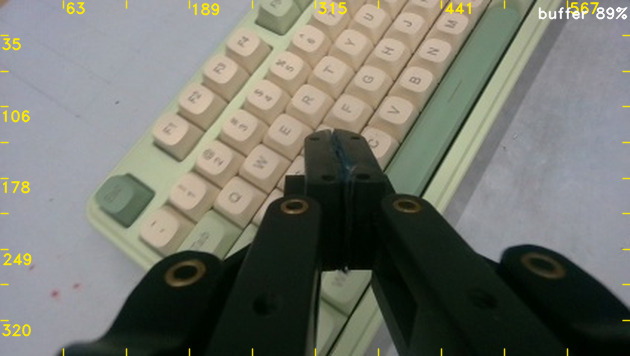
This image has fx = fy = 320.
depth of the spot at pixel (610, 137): 15.5 cm
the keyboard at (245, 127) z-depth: 14.8 cm
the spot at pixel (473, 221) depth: 15.1 cm
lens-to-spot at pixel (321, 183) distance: 8.4 cm
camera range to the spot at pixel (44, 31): 24.9 cm
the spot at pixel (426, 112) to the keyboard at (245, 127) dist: 8.2 cm
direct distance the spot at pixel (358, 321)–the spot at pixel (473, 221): 7.2 cm
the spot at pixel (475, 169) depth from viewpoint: 15.9 cm
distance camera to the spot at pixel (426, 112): 14.6 cm
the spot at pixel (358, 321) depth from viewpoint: 12.3 cm
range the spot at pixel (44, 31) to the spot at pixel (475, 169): 32.3 cm
